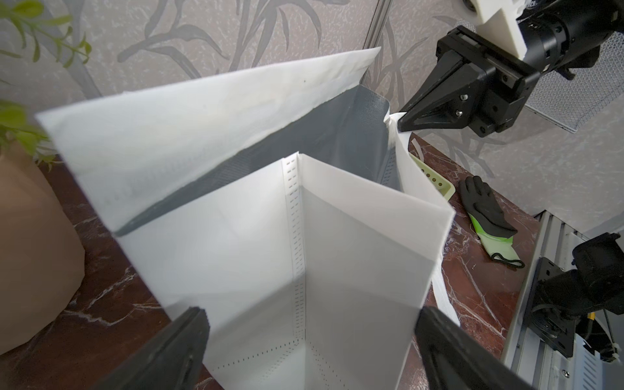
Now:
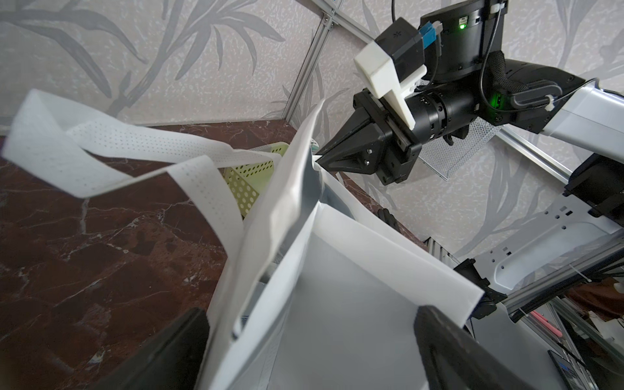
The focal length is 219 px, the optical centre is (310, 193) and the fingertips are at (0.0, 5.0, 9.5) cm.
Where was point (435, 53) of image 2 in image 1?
out of view
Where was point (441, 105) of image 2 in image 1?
[559, 24]
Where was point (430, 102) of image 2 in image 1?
[543, 25]
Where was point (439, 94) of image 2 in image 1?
[555, 12]
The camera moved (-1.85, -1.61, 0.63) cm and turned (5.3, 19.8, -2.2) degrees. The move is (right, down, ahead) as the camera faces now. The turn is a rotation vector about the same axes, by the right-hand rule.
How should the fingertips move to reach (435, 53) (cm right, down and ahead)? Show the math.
In image 1: out of view, so can't triangulate
Depth by eye ≈ 22.2 cm
Right of the camera ≈ 12.8 cm
Down from the camera ≈ -13.4 cm
Offset = (right, down, depth) − fingertips = (12.8, -13.4, 22.2) − (0.0, 5.0, 9.5) = (12.8, -18.4, 12.7) cm
If I closed now, would that point be between the fingertips? no
